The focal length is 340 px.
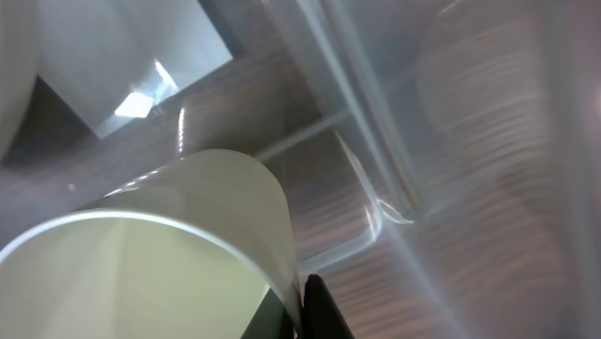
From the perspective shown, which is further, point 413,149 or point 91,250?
point 413,149

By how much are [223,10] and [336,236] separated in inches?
4.86

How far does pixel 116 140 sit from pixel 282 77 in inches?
3.21

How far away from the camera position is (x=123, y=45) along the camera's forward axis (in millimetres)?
139

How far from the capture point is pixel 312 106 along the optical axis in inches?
6.09

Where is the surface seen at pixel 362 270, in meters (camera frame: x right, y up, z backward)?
(0.036, -0.059, -0.200)

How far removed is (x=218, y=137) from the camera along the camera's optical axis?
159mm

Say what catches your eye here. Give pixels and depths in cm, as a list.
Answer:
- cup [144, 263]: 13.6 cm
- white label [123, 52]: 14.0 cm

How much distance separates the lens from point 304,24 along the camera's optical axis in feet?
0.46

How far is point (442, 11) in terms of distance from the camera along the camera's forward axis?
140 millimetres

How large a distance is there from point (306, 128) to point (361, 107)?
2.7 cm

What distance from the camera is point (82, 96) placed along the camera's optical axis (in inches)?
5.80

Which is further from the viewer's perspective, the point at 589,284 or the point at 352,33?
the point at 589,284

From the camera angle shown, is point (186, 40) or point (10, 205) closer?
point (186, 40)

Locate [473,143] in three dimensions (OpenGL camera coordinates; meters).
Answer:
(0.085, 0.013, -0.167)

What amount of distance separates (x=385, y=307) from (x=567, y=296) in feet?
0.40

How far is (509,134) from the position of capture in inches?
6.53

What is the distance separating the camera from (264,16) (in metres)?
0.14
